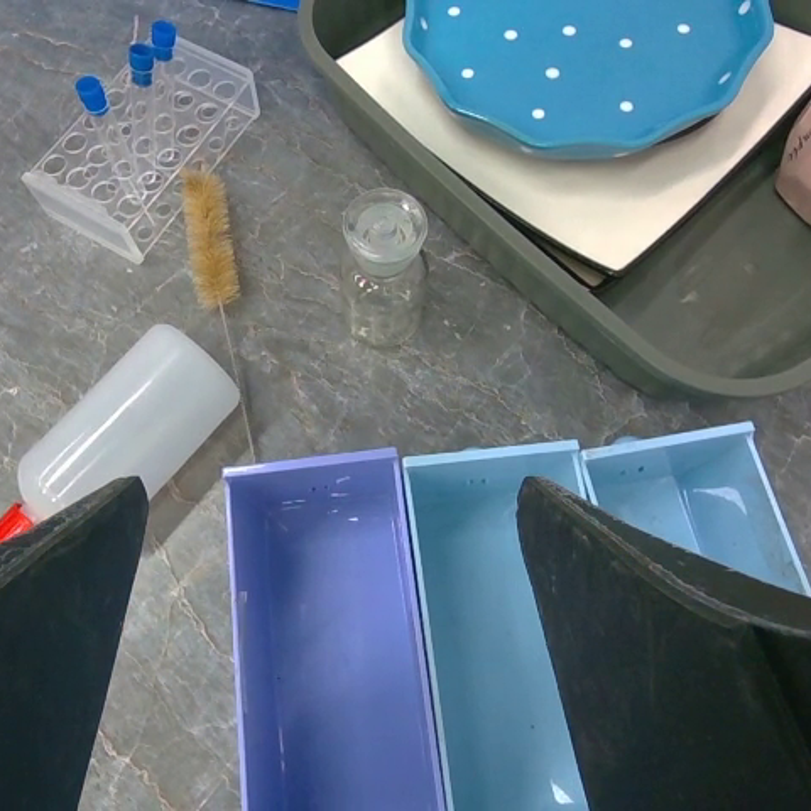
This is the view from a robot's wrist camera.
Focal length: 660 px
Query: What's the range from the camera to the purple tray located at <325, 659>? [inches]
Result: 12.4
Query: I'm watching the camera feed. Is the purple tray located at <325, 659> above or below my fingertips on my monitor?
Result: below
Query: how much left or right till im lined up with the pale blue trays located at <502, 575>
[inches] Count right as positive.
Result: +3.3
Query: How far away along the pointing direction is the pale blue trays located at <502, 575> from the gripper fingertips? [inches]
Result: 2.6
